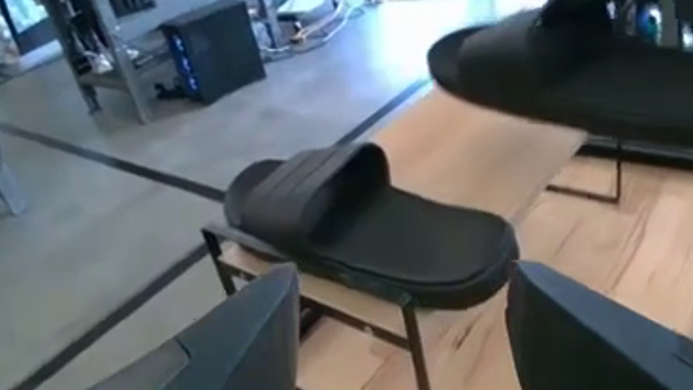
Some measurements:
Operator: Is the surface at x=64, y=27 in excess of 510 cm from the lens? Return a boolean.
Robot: False
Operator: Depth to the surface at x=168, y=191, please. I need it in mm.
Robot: ~2795 mm.
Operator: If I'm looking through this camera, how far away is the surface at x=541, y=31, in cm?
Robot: ~46.0 cm.
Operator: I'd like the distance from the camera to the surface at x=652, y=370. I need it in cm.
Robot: ~6.4 cm.
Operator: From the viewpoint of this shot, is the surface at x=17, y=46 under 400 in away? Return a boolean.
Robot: True
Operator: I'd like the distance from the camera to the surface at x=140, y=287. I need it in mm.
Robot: ~2196 mm.
